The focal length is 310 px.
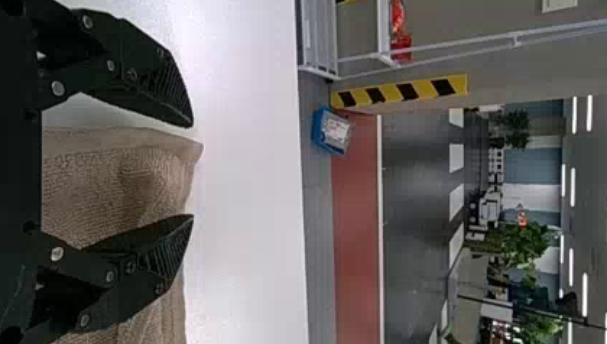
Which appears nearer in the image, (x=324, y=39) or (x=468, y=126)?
(x=324, y=39)

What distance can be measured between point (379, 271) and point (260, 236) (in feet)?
9.215

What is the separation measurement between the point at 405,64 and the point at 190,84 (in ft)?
5.413

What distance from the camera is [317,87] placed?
1.907m

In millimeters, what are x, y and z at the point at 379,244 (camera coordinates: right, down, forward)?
(691, 666, 2851)

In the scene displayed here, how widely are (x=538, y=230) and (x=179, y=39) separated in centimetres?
980.6

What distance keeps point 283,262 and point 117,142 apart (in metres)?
0.203

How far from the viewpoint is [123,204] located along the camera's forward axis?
0.179 m

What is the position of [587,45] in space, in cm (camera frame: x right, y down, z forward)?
(119.8, -53.4, 130.8)

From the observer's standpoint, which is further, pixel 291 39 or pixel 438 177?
pixel 438 177

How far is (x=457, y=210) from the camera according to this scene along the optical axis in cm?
671.0

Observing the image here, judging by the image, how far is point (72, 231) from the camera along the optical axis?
162 mm

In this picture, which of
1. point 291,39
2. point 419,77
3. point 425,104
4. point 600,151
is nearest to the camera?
point 291,39

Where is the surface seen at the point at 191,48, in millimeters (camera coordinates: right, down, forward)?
(-82, -91, 228)

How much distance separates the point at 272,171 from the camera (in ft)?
0.998

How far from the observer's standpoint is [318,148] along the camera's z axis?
1947 millimetres

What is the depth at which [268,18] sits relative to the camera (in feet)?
0.970

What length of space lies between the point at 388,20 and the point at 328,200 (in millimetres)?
1100

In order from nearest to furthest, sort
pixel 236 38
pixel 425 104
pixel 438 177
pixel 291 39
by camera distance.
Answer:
pixel 236 38 → pixel 291 39 → pixel 425 104 → pixel 438 177

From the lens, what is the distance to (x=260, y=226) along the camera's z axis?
29.3 centimetres

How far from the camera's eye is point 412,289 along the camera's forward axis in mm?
3839

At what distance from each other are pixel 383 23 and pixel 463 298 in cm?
607.9

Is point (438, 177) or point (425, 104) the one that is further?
point (438, 177)
